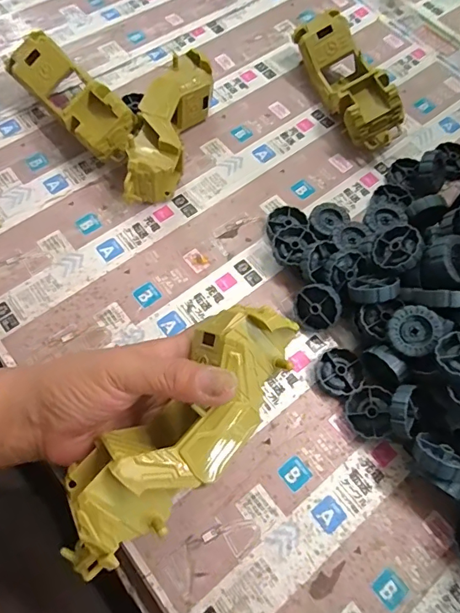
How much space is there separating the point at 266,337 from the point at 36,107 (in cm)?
39.9

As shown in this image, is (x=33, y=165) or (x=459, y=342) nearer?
(x=459, y=342)

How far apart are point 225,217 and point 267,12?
32.3 centimetres

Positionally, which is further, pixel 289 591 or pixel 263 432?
pixel 263 432

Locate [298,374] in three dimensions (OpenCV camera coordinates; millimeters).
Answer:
(57, 56, 364)

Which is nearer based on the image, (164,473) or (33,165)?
(164,473)

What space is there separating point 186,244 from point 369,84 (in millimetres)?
242

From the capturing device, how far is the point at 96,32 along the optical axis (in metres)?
0.546

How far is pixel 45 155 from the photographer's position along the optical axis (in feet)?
1.487

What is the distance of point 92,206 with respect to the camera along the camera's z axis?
42.8 cm

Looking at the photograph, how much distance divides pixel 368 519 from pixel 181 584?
0.139 m

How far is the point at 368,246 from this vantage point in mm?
375

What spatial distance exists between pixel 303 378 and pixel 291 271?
102 mm

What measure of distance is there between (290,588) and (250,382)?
0.160 metres

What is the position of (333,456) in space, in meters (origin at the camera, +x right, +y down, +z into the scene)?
(0.079, 0.115, 0.337)

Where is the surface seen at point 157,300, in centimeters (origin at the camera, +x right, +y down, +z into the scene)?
(-6.4, -0.5, 38.9)

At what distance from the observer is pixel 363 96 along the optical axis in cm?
44.1

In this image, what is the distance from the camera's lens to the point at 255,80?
513mm

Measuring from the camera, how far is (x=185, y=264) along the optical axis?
0.406 m

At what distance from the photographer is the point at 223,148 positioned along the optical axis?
46.9cm

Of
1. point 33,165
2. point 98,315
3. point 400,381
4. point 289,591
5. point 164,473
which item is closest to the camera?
point 164,473

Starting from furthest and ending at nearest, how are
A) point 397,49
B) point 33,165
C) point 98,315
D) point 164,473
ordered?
point 397,49
point 33,165
point 98,315
point 164,473

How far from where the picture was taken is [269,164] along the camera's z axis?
1.511 feet
